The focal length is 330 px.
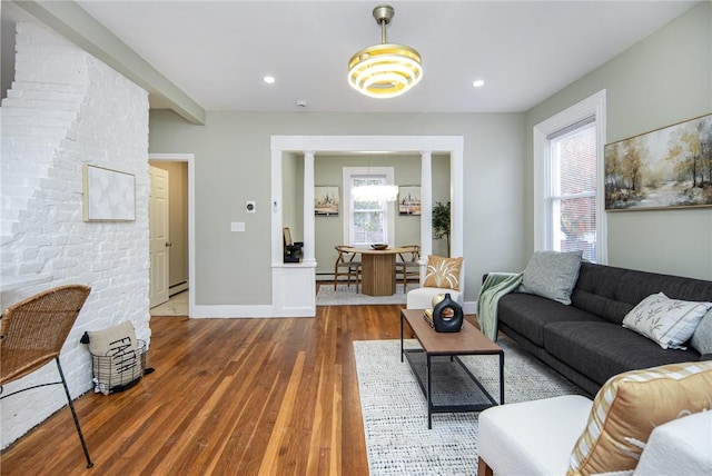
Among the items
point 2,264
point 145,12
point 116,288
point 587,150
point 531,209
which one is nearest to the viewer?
point 2,264

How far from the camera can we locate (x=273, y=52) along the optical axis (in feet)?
9.36

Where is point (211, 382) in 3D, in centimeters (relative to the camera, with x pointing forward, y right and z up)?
(257, -111, -111)

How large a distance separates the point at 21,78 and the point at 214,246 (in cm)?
244

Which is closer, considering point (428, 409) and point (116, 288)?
point (428, 409)

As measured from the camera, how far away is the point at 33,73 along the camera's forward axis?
225cm

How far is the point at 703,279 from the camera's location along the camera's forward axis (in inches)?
89.7

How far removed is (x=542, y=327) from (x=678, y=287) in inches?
32.8

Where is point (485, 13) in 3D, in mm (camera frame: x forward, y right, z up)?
(2340, 911, 1576)

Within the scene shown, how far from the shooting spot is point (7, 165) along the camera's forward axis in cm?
213

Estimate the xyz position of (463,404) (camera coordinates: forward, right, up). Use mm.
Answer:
(2174, 701, -1087)

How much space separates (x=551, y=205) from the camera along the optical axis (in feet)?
13.3

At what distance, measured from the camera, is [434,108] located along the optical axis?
4242mm

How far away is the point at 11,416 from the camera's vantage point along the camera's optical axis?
1846mm

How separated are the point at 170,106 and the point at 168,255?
255 centimetres

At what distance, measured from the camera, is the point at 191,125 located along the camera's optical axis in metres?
4.26

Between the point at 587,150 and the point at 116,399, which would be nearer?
the point at 116,399

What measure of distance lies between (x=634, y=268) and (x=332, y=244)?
5257 mm

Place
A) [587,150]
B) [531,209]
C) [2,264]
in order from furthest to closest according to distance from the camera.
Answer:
[531,209] > [587,150] > [2,264]

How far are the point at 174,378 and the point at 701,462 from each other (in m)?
2.97

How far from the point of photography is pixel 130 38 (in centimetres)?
261

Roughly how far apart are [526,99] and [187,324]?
4.93 m

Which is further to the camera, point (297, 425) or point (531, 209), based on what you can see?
point (531, 209)
